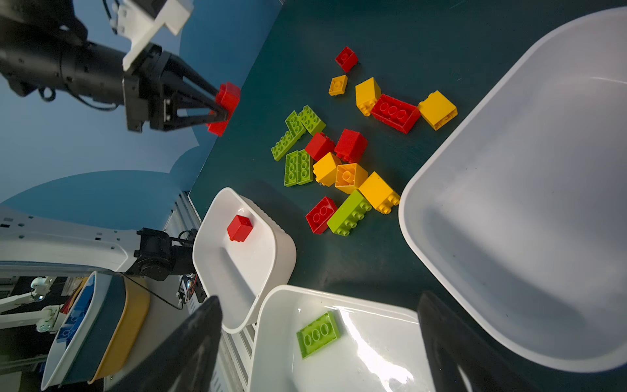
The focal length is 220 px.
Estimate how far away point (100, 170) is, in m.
0.631
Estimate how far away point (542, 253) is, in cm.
19.9
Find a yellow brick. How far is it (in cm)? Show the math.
Pixel: (436, 108)
Opposite edges: (427, 98), (447, 121)
Span in the image = √((447 − 427)² + (121 − 98)²) = 30 px
Real span ≈ 4.1 cm
Distance = focal length × real span ÷ span in the image = 220 × 4.1 ÷ 30 = 30.1 cm
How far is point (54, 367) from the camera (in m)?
0.535
